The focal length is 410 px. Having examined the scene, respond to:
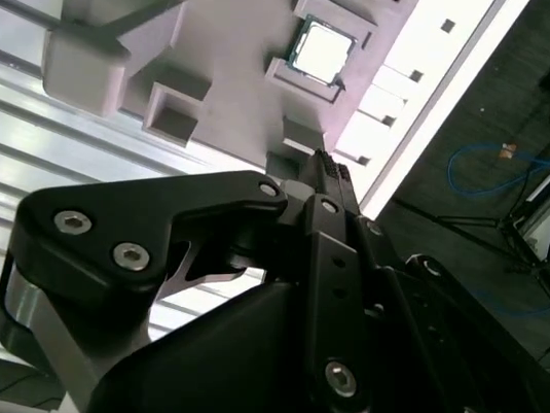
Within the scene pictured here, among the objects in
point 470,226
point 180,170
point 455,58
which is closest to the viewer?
point 455,58

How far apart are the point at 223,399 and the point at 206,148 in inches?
11.84

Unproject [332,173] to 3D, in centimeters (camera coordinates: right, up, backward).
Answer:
(2.2, 1.3, -15.6)

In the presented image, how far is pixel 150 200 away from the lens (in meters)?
0.09

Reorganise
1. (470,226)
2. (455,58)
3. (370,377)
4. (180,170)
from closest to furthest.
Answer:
(370,377) < (455,58) < (180,170) < (470,226)

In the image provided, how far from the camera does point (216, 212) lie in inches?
3.94

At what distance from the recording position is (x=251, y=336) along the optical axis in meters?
0.07

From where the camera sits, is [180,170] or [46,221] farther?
[180,170]

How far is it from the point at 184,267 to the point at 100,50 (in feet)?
0.35

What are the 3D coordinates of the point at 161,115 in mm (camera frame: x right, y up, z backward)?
(-83, 67, -304)

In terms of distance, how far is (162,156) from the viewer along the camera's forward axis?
352 millimetres

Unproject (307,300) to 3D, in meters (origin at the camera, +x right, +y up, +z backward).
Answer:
(0.007, -0.018, -0.080)

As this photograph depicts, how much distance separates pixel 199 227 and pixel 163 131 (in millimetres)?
212

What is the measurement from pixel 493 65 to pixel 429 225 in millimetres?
551

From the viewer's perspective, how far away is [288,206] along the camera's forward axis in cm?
12.5

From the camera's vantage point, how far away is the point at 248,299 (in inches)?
3.24

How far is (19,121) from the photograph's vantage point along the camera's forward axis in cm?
33.8

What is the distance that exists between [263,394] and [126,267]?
1.27 inches

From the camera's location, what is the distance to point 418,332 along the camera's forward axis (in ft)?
0.27

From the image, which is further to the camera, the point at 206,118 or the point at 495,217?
the point at 495,217

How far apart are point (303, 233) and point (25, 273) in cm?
6.3

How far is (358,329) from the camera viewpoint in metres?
0.08

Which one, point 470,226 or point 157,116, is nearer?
point 157,116
